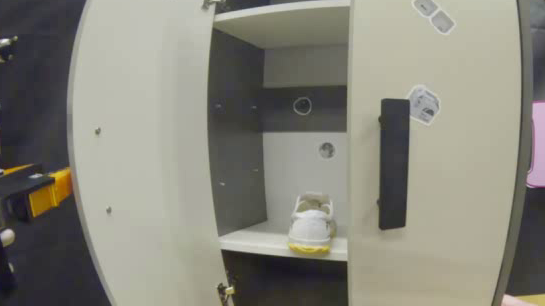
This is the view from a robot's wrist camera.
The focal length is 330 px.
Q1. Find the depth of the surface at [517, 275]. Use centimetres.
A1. roughly 78.4 cm

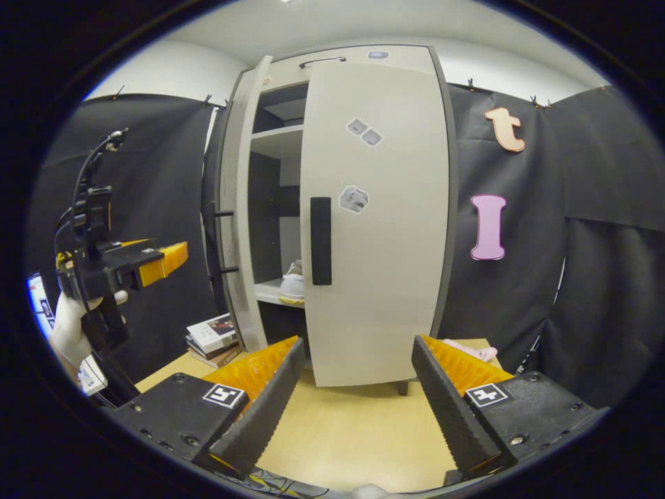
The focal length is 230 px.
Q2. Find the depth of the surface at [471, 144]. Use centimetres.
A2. roughly 74.6 cm

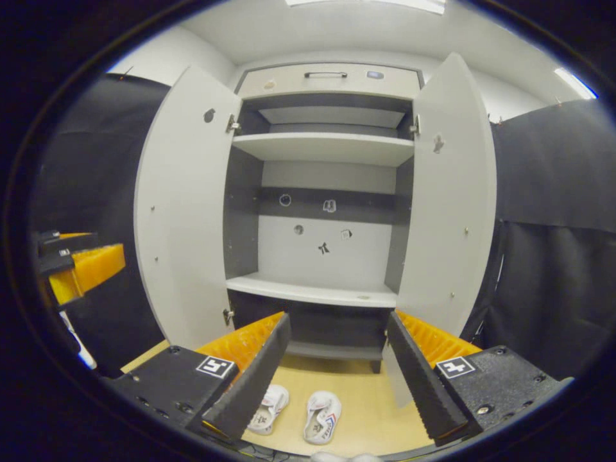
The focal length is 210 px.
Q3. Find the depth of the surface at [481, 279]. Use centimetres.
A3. roughly 17.4 cm

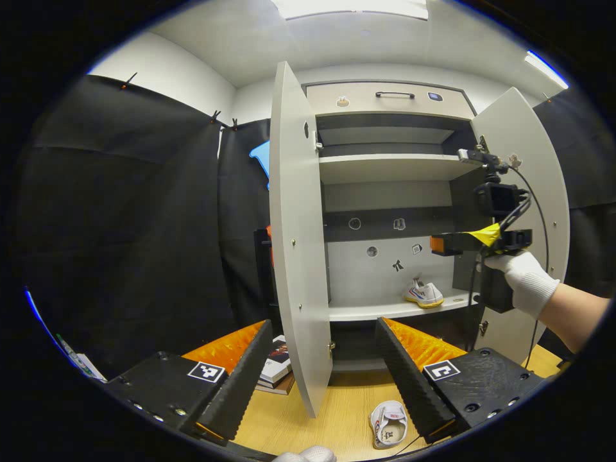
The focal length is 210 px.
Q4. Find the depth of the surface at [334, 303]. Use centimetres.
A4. roughly 62.0 cm

